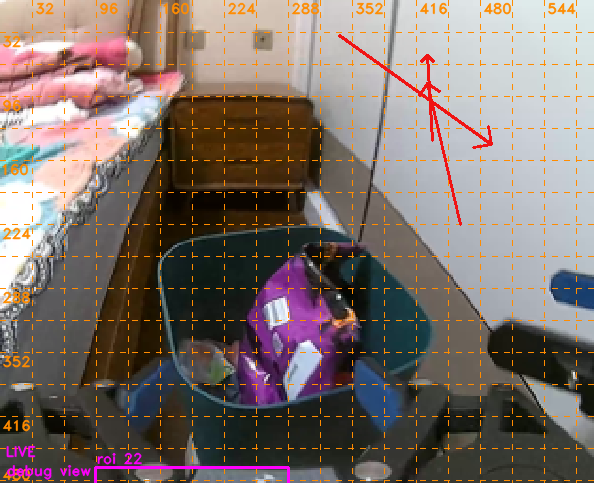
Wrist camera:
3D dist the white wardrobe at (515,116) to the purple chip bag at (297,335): 38.3 centimetres
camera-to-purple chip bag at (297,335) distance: 26.1 centimetres
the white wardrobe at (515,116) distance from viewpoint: 39.3 centimetres
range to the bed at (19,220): 34.1 centimetres
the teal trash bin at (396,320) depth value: 35.1 centimetres
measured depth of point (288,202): 141.6 centimetres
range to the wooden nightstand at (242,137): 122.5 centimetres
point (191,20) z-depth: 128.2 centimetres
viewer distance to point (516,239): 40.7 centimetres
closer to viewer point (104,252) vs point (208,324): Point (208,324)
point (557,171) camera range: 33.4 centimetres
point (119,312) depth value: 52.3 centimetres
